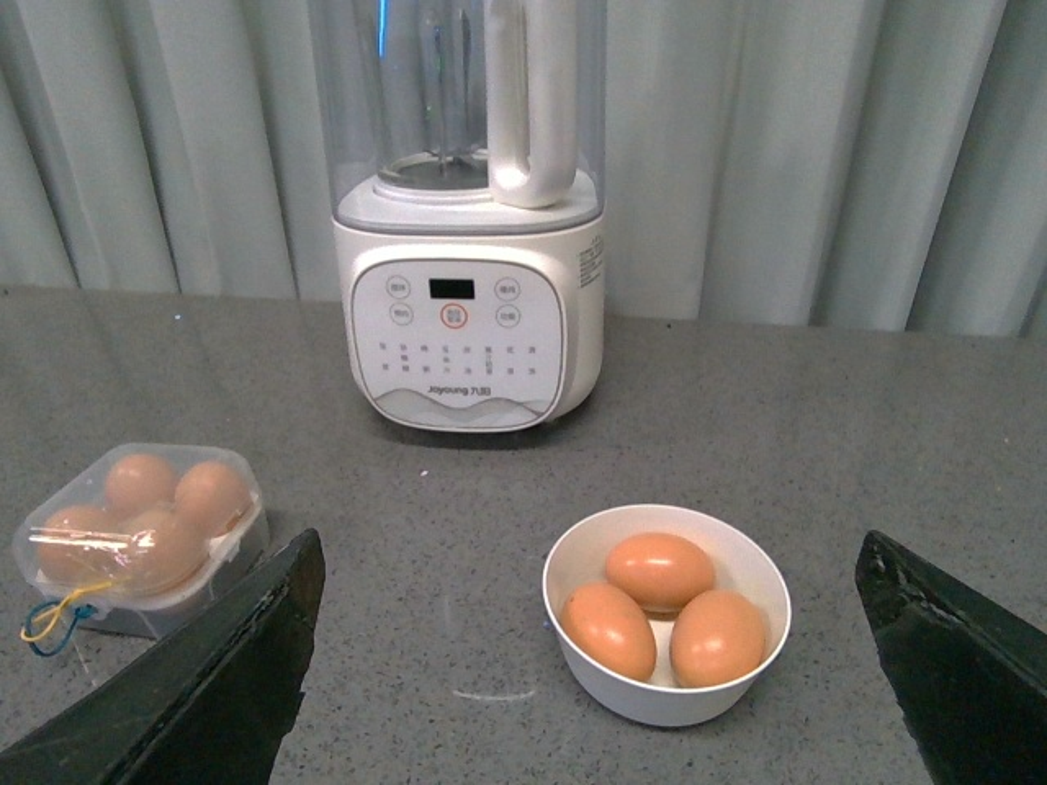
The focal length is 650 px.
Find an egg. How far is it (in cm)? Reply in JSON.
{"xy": [717, 638], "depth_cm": 29.8}
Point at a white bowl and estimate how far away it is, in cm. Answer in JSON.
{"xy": [746, 571], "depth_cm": 33.8}
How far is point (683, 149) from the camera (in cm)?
63.3
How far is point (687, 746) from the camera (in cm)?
29.5
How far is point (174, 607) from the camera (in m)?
0.335
